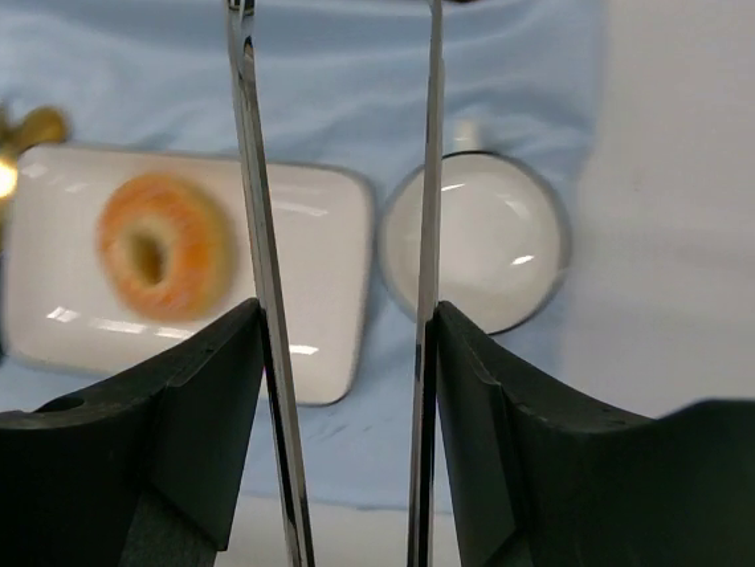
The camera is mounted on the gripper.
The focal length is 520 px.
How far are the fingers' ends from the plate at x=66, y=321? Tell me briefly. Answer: Approximately 303mm.
